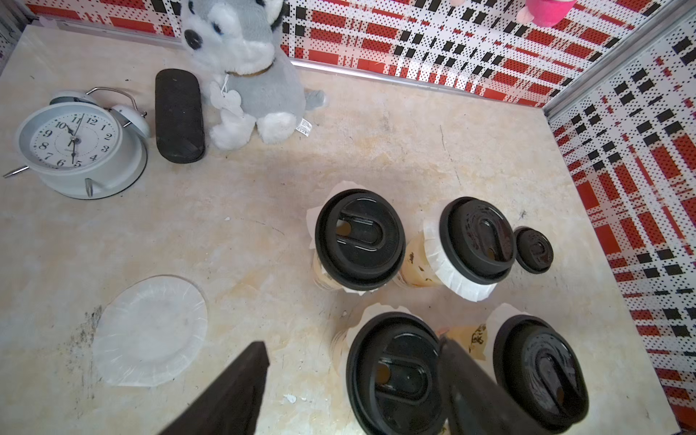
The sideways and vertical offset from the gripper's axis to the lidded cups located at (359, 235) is 0.007 m to the right and 0.026 m down.
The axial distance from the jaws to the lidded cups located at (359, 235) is 0.125 m.
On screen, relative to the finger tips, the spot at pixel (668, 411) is lower.
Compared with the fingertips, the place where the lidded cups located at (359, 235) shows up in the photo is higher.
